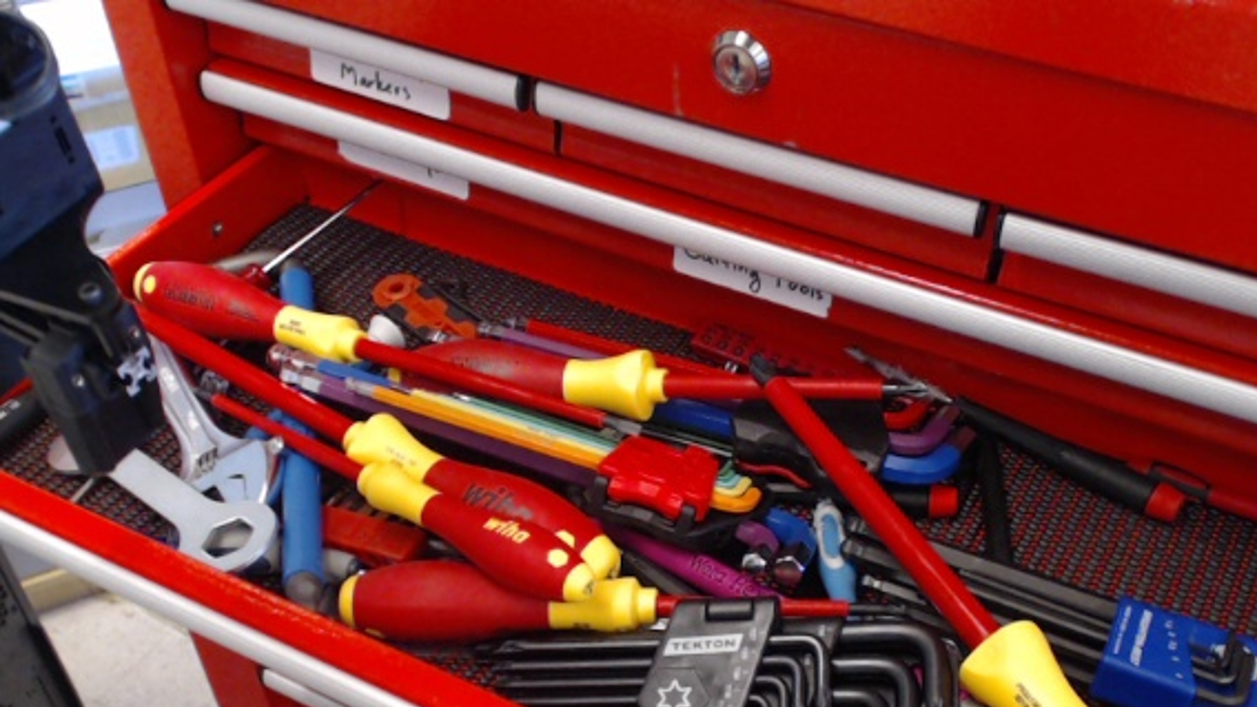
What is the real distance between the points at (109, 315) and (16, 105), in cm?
5.1
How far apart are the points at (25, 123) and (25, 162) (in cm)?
0.9
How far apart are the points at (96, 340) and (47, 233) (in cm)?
3.8
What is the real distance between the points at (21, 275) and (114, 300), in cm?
2.6
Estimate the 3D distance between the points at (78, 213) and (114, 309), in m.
0.03
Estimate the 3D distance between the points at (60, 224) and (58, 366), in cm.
3.5
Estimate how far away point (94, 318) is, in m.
0.32
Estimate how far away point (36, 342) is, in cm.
34.4
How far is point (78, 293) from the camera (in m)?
0.33
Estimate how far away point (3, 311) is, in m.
0.33
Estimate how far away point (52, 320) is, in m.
0.32
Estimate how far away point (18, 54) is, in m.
0.32
